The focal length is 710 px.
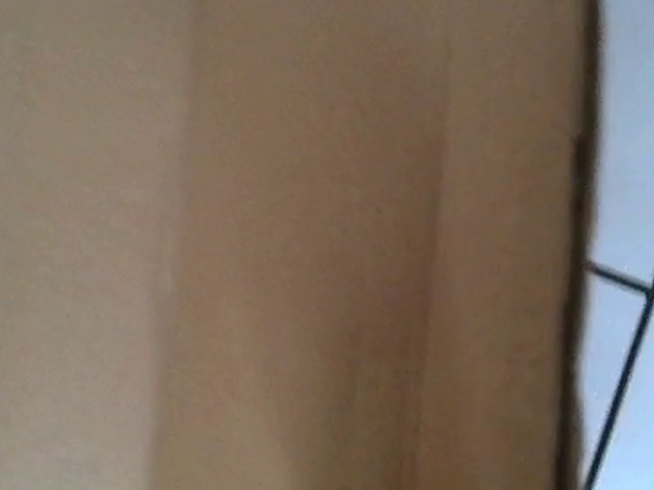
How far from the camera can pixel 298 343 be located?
22.8cm

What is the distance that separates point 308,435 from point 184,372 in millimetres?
44

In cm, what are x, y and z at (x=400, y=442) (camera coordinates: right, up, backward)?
(2.4, -6.4, -22.7)

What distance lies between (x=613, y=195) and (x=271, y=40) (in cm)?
12.6

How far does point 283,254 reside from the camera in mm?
230

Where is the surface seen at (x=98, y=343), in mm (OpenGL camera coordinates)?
(-71, -31, -224)

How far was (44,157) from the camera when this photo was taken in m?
0.227

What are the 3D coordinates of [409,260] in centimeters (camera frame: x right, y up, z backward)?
(2.7, -0.5, -23.2)

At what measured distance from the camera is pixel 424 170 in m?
0.235

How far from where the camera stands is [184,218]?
229 mm

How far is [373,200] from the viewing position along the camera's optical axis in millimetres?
233

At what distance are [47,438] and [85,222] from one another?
2.68 inches

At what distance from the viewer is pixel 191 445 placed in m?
0.224

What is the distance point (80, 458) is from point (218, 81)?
126mm

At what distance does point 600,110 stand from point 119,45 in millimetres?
159

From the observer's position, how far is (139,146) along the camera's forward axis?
22.9cm

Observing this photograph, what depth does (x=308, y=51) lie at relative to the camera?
235 mm

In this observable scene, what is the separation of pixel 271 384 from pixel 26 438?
0.077m
